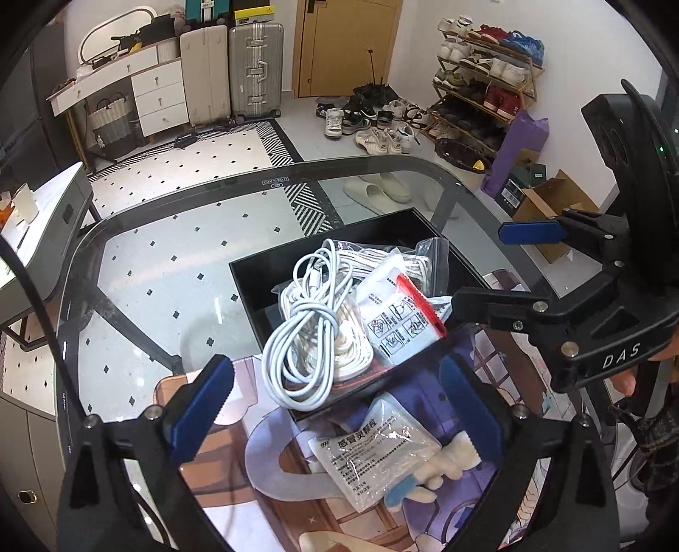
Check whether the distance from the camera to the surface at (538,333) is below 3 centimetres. No
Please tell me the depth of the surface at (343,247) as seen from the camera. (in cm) 21.3 centimetres
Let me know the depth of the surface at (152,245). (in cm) 80.4 centimetres
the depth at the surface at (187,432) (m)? 0.063 metres
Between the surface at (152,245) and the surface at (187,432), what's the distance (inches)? 39.7 inches
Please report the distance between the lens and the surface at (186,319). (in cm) 66.9 centimetres
